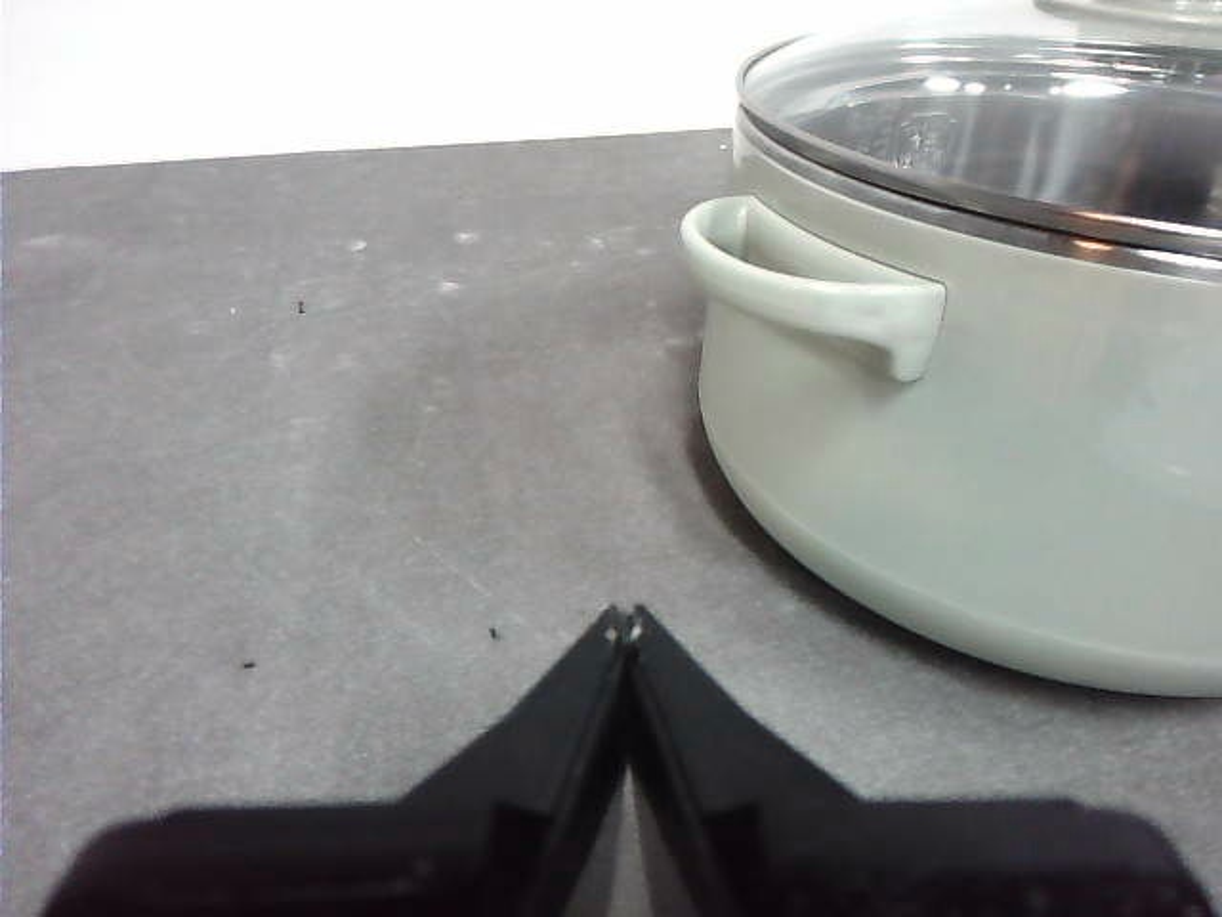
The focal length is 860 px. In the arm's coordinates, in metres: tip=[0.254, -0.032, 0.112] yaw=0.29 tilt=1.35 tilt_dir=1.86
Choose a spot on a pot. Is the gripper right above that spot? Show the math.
Pot: pixel (957, 268)
Where the gripper would land: below the picture
Error right in the picture ≈ 0.070 m
Error up in the picture ≈ 0.082 m
Picture right, in the arm's axes = (cos(yaw), sin(yaw)) = (cos(0.29), sin(0.29)) = (0.958, 0.286)
Picture up, in the arm's axes = (-sin(yaw), cos(yaw)) = (-0.286, 0.958)
Move = error right * picture right + error up * picture up = 0.070 * (0.958, 0.286) + 0.082 * (-0.286, 0.958) = (0.044, 0.099) m
Goal = tip + move = (0.254, -0.032) + (0.044, 0.099) = (0.298, 0.067) m
Length of the move = sqrt(0.044^2 + 0.099^2) = 0.108 m
Lined up (within 0.02 m)? 0.108 >= 0.02, so no
